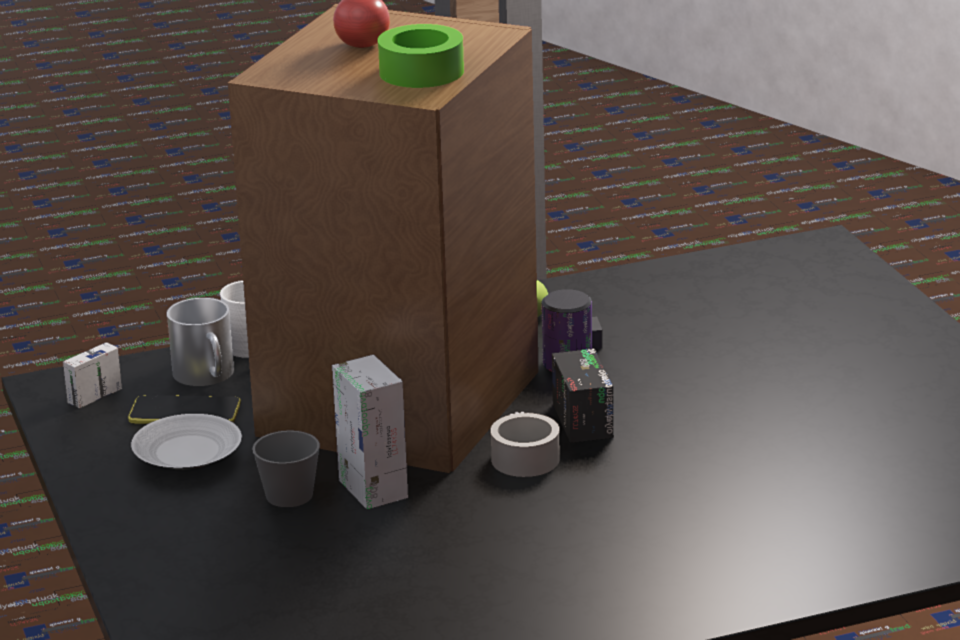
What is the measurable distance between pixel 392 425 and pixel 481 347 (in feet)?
0.710

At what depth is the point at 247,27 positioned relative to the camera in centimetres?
724.2

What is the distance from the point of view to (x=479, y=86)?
11.290ft

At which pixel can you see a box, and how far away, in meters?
[370,431], 3.434 meters

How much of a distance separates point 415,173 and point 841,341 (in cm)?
84.3

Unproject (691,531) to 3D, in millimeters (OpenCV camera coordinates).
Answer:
(280, 280, 3407)

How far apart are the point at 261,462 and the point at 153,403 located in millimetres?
351

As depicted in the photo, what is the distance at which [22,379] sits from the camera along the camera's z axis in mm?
3852

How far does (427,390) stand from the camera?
3519 millimetres

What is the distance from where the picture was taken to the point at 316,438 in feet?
11.913

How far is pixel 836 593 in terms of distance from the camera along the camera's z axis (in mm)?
3262

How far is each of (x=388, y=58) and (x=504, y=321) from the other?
1.521 feet

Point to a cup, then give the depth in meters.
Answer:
[287,466], 3.451 meters

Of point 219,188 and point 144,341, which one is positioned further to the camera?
point 219,188

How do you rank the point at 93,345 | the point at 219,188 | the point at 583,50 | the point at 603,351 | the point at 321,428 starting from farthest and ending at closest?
the point at 583,50 > the point at 219,188 > the point at 93,345 > the point at 603,351 > the point at 321,428

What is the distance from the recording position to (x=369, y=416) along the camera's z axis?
3423 millimetres

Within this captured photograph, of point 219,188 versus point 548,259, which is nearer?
point 548,259

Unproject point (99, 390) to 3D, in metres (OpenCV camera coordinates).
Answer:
(-0.560, 0.104, 3.783)

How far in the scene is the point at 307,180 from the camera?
344.9 cm
